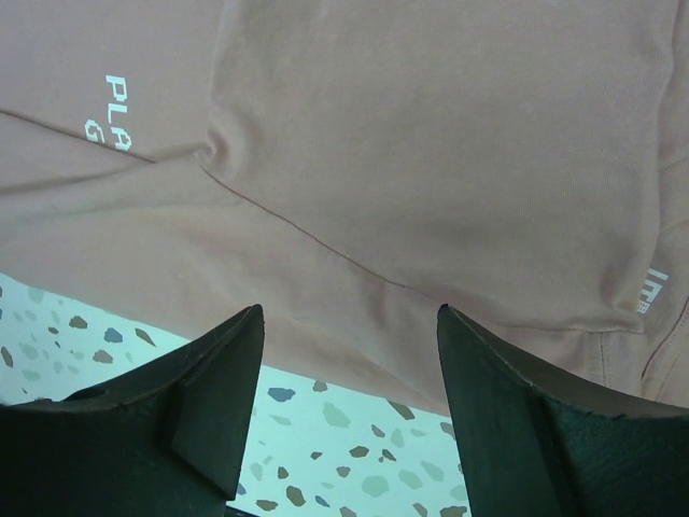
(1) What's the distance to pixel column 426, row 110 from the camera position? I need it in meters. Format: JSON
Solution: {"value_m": 0.182}
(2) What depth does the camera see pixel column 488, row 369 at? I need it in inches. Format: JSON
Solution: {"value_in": 3.7}
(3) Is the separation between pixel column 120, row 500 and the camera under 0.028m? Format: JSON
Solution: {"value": false}
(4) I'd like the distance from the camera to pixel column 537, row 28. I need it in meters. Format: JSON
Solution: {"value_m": 0.159}
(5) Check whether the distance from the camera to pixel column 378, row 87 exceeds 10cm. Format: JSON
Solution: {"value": true}
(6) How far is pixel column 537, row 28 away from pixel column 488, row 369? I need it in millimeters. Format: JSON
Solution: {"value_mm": 136}
